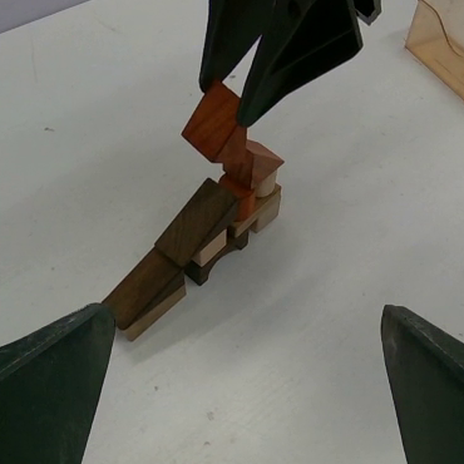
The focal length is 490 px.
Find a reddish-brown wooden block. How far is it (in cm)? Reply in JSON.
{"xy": [212, 124], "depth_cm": 29.5}
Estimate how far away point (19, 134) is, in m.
0.486
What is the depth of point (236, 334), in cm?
39.5
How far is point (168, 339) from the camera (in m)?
0.388
